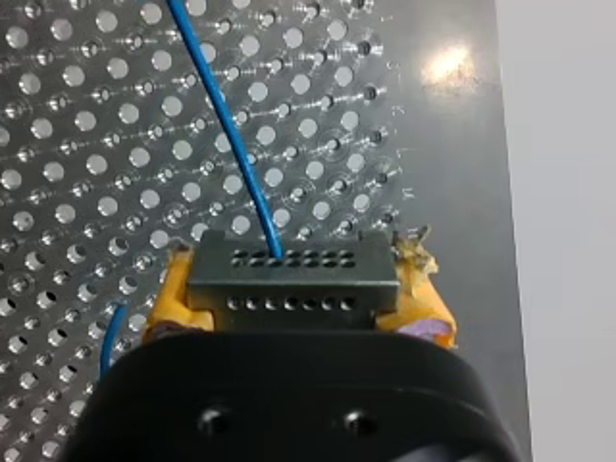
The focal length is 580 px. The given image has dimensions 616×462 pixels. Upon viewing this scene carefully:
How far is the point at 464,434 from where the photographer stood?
2.86 inches

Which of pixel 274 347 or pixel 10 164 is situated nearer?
pixel 274 347

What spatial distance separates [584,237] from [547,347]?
7.0 cm

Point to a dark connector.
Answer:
[289,270]

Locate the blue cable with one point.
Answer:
(231,135)

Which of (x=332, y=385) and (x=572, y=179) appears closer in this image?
(x=332, y=385)

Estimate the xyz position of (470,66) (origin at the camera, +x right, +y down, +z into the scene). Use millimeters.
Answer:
(83, -84, 302)

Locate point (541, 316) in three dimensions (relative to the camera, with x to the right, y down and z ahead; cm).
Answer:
(14.0, 5.2, 35.1)

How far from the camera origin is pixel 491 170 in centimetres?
31.5

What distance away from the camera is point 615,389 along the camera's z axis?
36.9 cm

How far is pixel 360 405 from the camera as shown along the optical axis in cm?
7.6

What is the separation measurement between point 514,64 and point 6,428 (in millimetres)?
332

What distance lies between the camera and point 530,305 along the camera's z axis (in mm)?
347

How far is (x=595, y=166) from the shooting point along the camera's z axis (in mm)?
339

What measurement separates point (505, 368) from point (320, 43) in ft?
0.695

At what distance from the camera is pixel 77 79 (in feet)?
0.869

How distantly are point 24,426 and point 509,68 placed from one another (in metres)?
0.321

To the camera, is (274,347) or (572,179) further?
(572,179)

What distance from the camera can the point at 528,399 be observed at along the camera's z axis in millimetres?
359
